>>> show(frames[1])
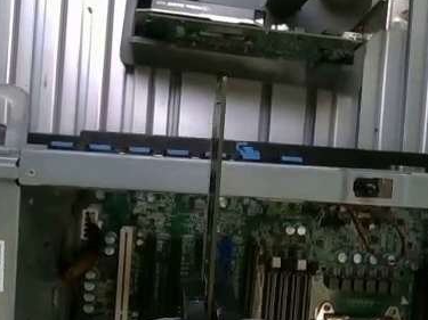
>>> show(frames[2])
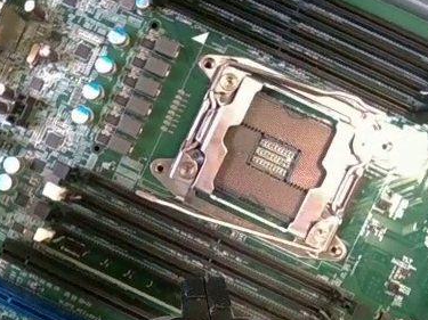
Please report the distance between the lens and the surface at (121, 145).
208 millimetres

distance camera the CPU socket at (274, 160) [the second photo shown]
218 millimetres

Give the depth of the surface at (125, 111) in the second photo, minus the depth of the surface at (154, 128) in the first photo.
-166 millimetres

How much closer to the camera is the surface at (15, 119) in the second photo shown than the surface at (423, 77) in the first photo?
205 millimetres

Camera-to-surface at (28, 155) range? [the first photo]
207 millimetres

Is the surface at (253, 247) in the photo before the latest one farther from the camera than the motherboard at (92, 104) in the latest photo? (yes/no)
Yes

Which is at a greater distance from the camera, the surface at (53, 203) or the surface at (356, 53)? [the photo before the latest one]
The surface at (356, 53)

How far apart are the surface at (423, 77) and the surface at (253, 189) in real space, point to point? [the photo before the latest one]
263 millimetres

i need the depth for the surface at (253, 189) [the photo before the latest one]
219 millimetres

